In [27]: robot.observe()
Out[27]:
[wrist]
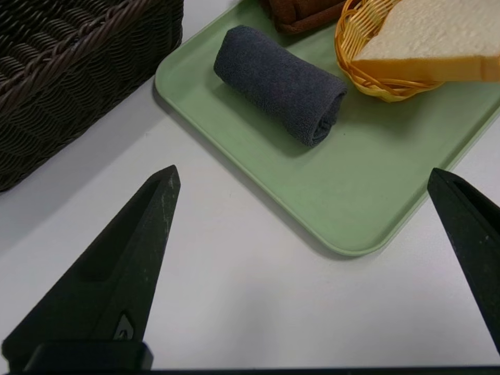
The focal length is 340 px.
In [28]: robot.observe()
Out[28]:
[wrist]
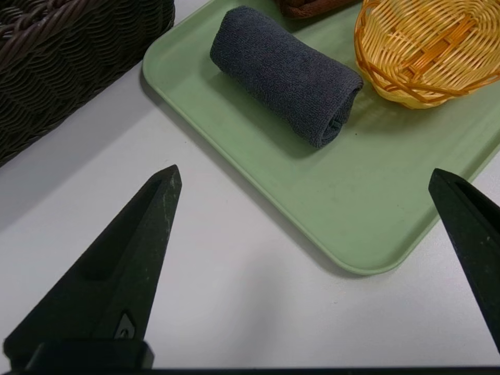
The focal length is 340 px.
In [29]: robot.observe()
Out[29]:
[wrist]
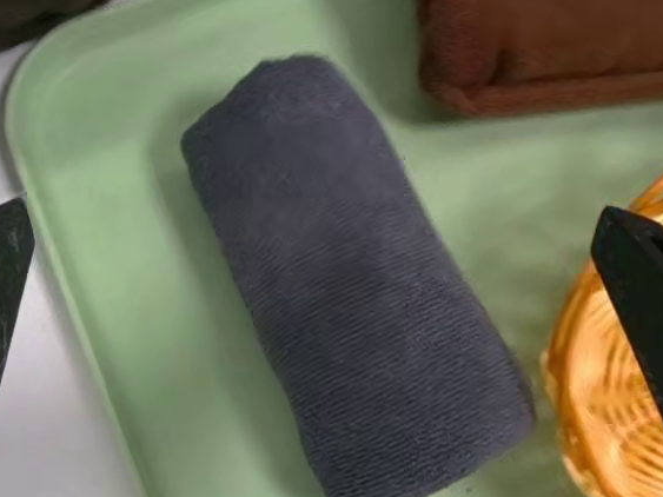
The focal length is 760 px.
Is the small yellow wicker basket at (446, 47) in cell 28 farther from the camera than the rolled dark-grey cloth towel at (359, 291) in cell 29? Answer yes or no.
yes
